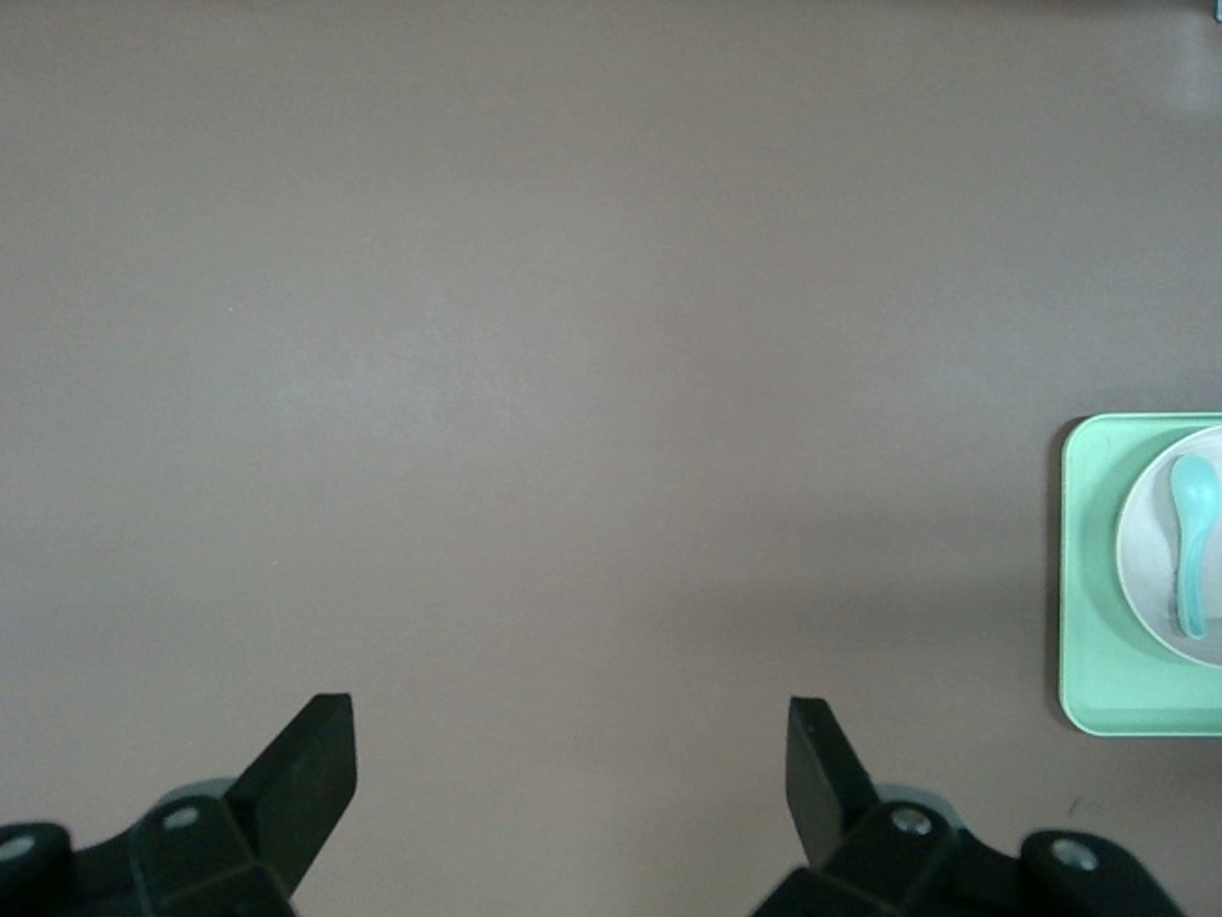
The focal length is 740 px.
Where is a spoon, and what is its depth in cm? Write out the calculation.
Position in the image: (1194, 537)
Endpoints: (1196, 453), (1196, 639)
Apparent size = 639 − 453 = 186 px
True size ≈ 15.1 cm
Distance from the camera = focal length × true size ÷ apparent size = 740 × 15.1 ÷ 186 = 60.1 cm
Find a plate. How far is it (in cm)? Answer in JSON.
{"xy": [1146, 554], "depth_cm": 60.2}
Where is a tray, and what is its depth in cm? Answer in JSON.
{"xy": [1093, 575], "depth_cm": 61.0}
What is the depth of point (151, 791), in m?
0.641
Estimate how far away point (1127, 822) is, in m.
0.619
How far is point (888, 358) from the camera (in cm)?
61.4
